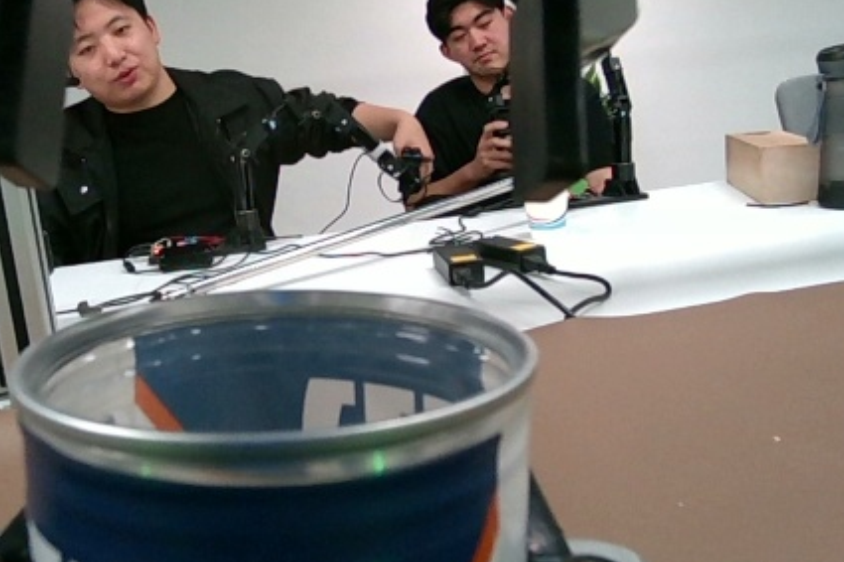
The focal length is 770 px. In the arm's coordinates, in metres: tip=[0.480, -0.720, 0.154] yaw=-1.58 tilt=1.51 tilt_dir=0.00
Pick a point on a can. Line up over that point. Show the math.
Can: pixel (277, 477)
Where the gripper would land: (299, 509)
Offset right in the picture: about 0.007 m (measured parallel to the ground, though from here the point appears left of the landing spot)
Offset up in the picture: about -0.069 m (measured parallel to the ground, though from here the point appears above the landing spot)
Picture right, in the arm's axes = (cos(yaw), sin(yaw)) = (cos(-1.58), sin(-1.58)) = (-0.009, -1.000)
Picture up, in the arm's axes = (-sin(yaw), cos(yaw)) = (1.000, -0.009)
Move = offset right * picture right + offset up * picture up = 0.007 * (-0.009, -1.000) + (-0.069) * (1.000, -0.009) = (-0.069, -0.006) m
New position = tip + move = (0.480, -0.720) + (-0.069, -0.006) = (0.411, -0.726) m
Length of the move = sqrt((-0.069)^2 + (-0.006)^2) = 0.069 m
Lined up before moving (within 0.02 m)? 0.069 >= 0.02, so no
